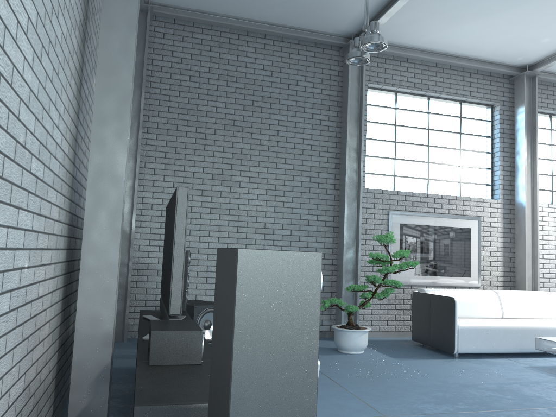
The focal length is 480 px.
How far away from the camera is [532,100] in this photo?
7.21 meters

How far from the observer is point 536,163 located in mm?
7061

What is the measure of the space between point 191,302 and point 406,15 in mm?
4266

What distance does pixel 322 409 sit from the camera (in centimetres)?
328

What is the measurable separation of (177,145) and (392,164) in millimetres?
3074

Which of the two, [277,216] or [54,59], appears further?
[277,216]

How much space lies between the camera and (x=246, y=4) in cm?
574

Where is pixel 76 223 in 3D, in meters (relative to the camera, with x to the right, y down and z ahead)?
(-1.31, 0.10, 3.12)

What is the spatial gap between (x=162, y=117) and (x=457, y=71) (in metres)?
4.37

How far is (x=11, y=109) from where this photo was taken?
4.96 feet

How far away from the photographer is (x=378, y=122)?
694cm

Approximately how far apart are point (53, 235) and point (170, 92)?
3.96 metres

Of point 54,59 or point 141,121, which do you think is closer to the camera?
point 54,59

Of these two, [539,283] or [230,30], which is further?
[539,283]

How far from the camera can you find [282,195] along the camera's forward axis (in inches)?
247

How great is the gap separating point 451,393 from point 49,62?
361cm

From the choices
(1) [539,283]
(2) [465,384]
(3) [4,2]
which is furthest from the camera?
(1) [539,283]

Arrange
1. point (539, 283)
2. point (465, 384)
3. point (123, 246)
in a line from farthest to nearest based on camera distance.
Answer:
point (539, 283) → point (123, 246) → point (465, 384)

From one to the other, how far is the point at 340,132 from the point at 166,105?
232cm

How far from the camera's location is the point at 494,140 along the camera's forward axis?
7.39 metres

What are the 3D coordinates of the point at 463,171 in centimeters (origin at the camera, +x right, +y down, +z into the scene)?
(280, -55, 728)

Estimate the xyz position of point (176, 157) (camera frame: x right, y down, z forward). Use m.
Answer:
(-1.25, -0.63, 5.95)

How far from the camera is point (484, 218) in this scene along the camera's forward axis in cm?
708
